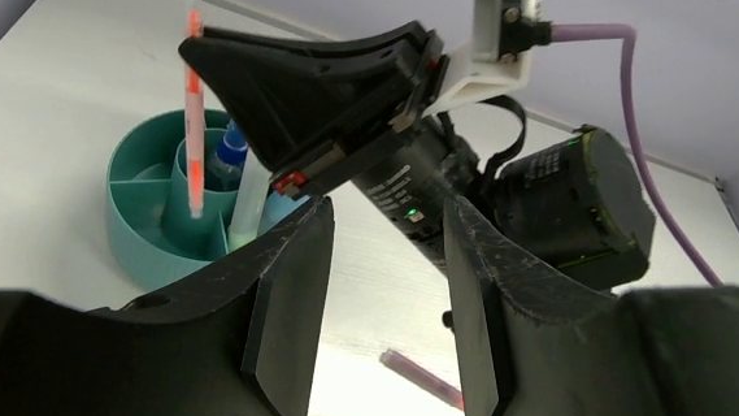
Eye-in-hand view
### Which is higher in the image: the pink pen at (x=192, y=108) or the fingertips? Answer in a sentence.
The pink pen at (x=192, y=108) is higher in the image.

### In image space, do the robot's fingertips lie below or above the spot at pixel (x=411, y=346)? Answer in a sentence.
In the photo, the robot's fingertips are above the spot at pixel (x=411, y=346).

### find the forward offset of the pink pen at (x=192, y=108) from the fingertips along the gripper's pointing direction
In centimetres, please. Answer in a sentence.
For the fingertips to be even with the pink pen at (x=192, y=108), the arm must advance 11.8 centimetres.

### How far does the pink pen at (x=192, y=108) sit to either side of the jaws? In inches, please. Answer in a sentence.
The side-to-side move that centers the gripper on the pink pen at (x=192, y=108) is 4.5 inches left.

